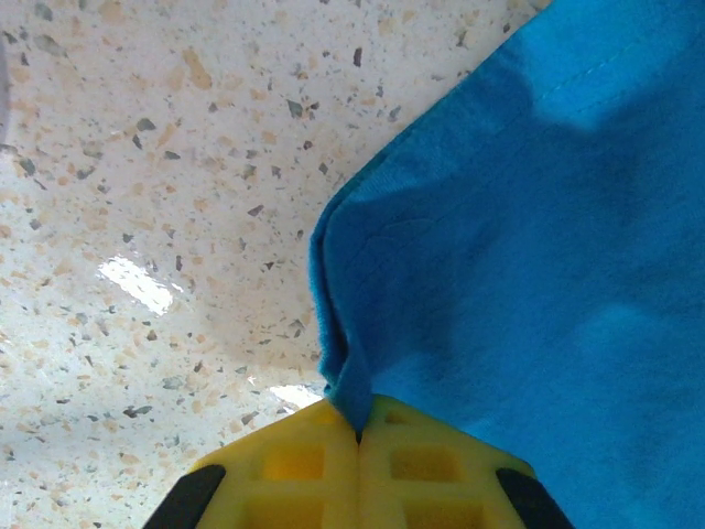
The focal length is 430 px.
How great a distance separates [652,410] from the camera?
11.0 cm

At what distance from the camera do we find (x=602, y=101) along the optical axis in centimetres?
8.7

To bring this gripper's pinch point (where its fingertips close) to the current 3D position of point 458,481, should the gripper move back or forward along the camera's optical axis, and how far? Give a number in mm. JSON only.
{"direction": "back", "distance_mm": 31}

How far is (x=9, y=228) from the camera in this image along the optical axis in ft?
0.283

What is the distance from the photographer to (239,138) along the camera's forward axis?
0.281 feet

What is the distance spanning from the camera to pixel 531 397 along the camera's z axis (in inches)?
4.22

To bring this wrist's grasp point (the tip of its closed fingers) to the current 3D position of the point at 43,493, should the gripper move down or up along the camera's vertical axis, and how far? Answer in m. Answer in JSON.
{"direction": "down", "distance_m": 0.022}

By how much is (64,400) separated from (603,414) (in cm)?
13.3

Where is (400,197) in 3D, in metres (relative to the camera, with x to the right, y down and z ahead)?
(0.010, -0.014, 0.090)

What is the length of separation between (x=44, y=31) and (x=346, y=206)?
6.4 cm

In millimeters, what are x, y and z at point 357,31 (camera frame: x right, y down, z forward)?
(1, -45, 82)

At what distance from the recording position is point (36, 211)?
86 mm

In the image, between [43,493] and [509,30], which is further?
[43,493]

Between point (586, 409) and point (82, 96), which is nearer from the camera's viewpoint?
point (82, 96)

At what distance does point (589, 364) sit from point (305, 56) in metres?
0.097

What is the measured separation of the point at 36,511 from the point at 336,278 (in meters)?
0.097

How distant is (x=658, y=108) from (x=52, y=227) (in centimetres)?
12.7

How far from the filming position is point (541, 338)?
10.3 centimetres

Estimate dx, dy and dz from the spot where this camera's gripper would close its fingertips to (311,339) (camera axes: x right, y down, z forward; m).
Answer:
(-0.011, -0.016, 0.007)

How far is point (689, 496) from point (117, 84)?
17.2 centimetres

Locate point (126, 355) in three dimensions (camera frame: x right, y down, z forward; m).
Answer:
(-0.051, 0.021, 0.097)

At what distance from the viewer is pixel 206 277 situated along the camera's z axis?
93 millimetres

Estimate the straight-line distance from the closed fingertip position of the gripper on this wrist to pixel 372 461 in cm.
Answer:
2.9

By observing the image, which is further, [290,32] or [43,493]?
[43,493]

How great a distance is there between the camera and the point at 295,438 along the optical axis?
7.2 centimetres
